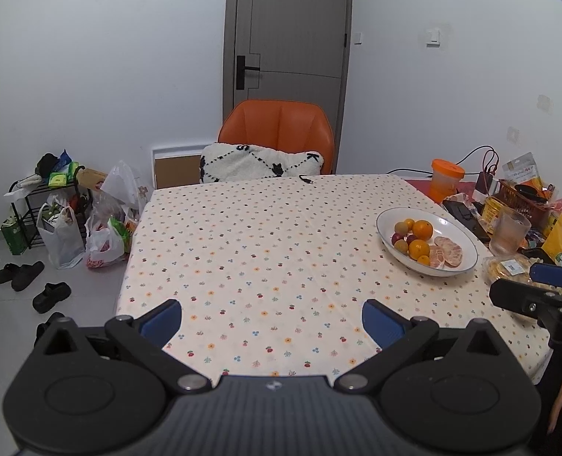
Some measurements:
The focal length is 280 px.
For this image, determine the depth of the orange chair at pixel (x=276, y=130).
About 113.8 cm.
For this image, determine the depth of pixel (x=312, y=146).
About 109.6 cm.
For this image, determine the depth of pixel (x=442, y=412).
About 4.2 cm.
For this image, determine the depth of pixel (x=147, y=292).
About 35.1 cm.
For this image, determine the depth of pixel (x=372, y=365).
About 6.7 cm.
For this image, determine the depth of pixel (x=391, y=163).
About 152.8 cm.
